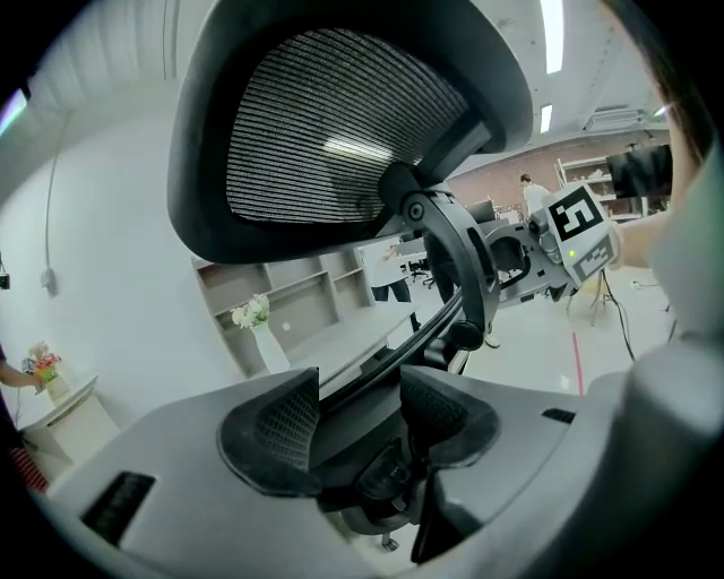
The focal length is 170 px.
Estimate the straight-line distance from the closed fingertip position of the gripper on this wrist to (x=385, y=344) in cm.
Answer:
75.8

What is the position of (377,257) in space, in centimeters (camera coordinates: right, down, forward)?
(14.5, -29.7, 165.3)

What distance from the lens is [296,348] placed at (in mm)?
873

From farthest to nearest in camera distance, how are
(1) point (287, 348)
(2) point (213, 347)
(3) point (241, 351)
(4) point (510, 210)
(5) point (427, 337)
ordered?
(4) point (510, 210)
(1) point (287, 348)
(3) point (241, 351)
(2) point (213, 347)
(5) point (427, 337)

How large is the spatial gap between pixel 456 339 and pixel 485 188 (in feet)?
19.421

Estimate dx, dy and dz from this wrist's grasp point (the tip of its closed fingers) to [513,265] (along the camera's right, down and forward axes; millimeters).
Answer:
(219, -87, 98)

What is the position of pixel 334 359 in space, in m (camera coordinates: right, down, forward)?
(-0.121, 0.308, 0.696)

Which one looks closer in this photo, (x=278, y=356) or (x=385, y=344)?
(x=278, y=356)

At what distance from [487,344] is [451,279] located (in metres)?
0.702

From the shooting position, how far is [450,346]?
0.539ft

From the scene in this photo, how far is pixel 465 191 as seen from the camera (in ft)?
14.367

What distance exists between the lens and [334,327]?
1.031 m

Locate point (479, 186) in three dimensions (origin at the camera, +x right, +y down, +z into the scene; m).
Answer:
(3.444, -3.006, 4.039)

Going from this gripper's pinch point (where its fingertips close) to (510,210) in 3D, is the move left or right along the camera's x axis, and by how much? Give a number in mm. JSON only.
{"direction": "right", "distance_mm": 2076}

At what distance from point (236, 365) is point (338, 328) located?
578 mm

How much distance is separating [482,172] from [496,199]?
2.963 feet

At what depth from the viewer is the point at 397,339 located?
2.922 ft

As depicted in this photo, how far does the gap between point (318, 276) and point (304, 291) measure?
0.397 feet

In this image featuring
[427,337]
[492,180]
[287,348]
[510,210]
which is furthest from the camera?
[492,180]

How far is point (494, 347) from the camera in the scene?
1.256 meters

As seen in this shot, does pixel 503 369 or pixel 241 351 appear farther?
pixel 503 369

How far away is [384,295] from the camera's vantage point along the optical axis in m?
1.793

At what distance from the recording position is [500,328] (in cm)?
145.1

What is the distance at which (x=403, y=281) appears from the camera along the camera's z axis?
1.777 meters

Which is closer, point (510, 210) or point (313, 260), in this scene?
point (313, 260)

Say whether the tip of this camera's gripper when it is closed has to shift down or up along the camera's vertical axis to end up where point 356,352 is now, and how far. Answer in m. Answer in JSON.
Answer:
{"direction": "down", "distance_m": 0.227}

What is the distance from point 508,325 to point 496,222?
1342 millimetres
